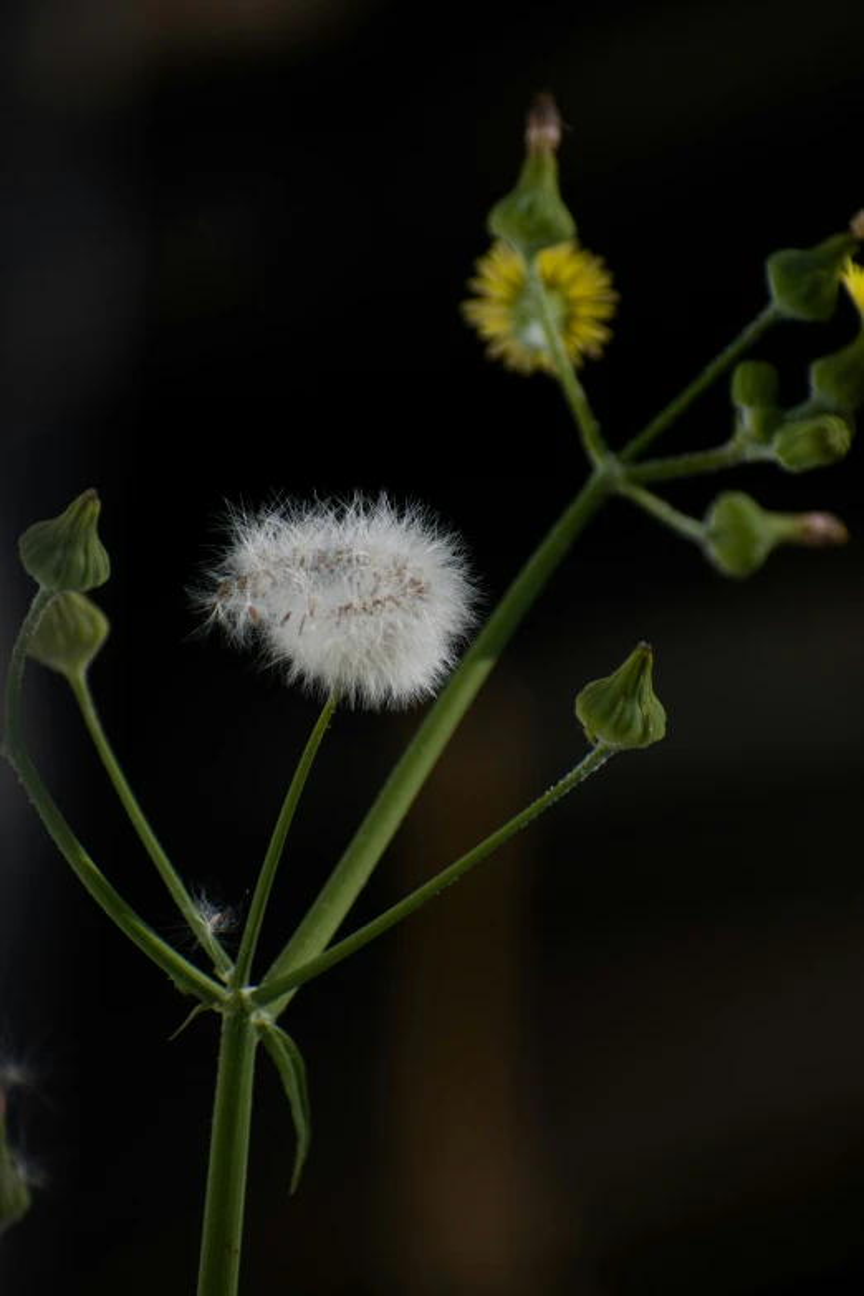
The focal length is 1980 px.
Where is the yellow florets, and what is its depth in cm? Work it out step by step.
Location: (518, 313)
Edge pixels: (462, 310), (616, 300)
Size in pixels = sqrt((616 - 462)^2 + (310 - 300)^2) = 154 px
True size ≈ 2.1 cm
Distance = focal length * true size / size in pixels = 1980 * 2.1 / 154 = 27.0 cm
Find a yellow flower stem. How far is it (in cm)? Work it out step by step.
Location: (432, 737)
Edge pixels: (273, 1015), (601, 469)
Size in pixels = sqrt((601 - 273)^2 + (1015 - 469)^2) = 637 px
True size ≈ 7.1 cm
Distance = focal length * true size / size in pixels = 1980 * 7.1 / 637 = 22.1 cm
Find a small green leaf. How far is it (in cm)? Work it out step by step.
Location: (293, 1091)
Edge pixels: (278, 1027), (295, 1190)
Size in pixels = sqrt((295 - 278)^2 + (1190 - 1027)^2) = 164 px
True size ≈ 1.7 cm
Distance = focal length * true size / size in pixels = 1980 * 1.7 / 164 = 20.5 cm
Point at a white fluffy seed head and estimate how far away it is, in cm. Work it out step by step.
Location: (346, 598)
Edge pixels: (214, 568), (469, 628)
Size in pixels = sqrt((469 - 214)^2 + (628 - 568)^2) = 262 px
True size ≈ 2.9 cm
Distance = focal length * true size / size in pixels = 1980 * 2.9 / 262 = 21.9 cm
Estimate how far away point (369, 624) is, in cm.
21.4
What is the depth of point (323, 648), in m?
0.213
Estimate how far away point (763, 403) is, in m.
0.217
